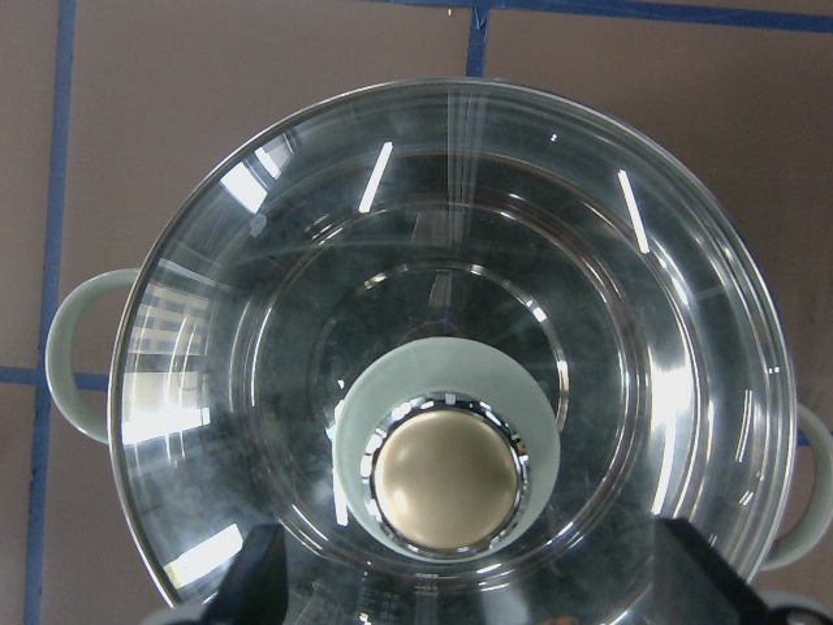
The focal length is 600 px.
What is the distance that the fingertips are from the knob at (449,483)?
2.1 cm

